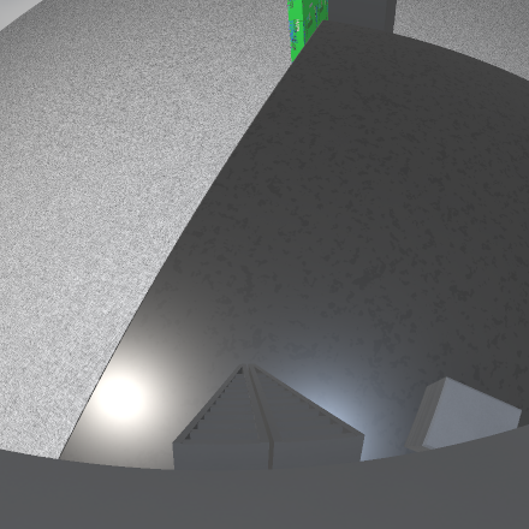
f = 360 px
Give the vertical distance between the gripper's pointing direction and the block at pixel (x=458, y=416) in the hand-mounted camera view. Answer in mm. -> 12 millimeters down
For this image, determine the depth of the block at pixel (x=458, y=416). Answer in mm. -> 127 millimeters
How far ahead of the fingertips, along the approach axis, is the surface at (x=503, y=122) (mm)? -> 102 millimeters
State the lateral offset of the block at pixel (x=458, y=416) with respect to the gripper tips. Answer in mm. -> 94 millimeters right
Tell me the sideways offset of the surface at (x=463, y=322) relative to the end effector. Answer in mm. -> 126 millimeters right
